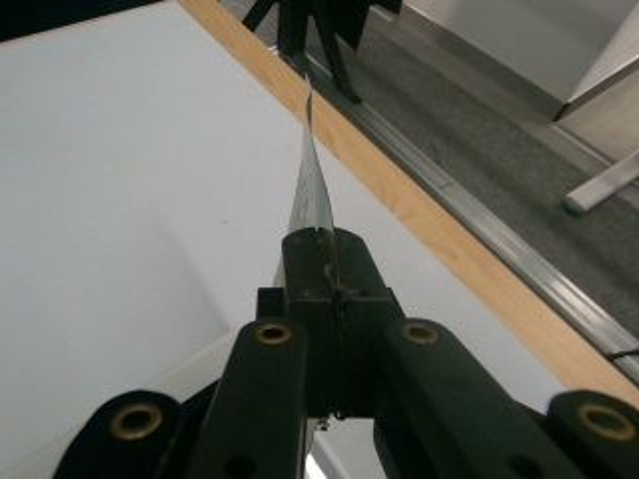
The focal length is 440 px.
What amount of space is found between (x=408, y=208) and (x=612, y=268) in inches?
43.59

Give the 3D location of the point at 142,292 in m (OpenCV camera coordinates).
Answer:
(-0.138, 0.041, 0.327)

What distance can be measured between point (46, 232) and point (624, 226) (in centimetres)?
151.8

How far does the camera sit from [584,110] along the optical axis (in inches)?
65.46

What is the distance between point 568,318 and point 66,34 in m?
1.22

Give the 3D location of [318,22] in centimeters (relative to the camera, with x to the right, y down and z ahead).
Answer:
(-0.6, -72.6, 145.3)

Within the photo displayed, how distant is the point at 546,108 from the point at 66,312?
168.7cm

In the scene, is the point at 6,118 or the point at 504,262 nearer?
the point at 6,118

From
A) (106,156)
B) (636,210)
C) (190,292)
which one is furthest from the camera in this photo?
(636,210)

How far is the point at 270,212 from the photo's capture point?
0.39 meters

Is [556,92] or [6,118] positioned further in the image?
[556,92]

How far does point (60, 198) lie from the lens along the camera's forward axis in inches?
14.27

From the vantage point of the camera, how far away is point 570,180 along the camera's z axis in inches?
56.69

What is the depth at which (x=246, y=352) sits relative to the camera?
0.07m

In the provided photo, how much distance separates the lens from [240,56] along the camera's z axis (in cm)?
53.3

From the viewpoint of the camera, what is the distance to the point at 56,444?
0.26m

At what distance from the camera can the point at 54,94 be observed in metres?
0.43
